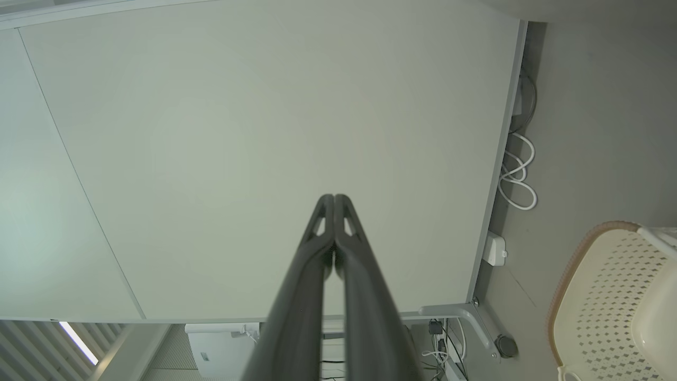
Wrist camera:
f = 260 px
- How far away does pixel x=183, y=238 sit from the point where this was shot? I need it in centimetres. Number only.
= 77.2
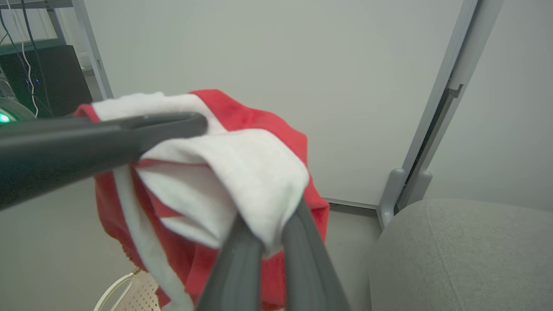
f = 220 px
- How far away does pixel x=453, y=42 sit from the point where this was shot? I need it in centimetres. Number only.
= 45.4
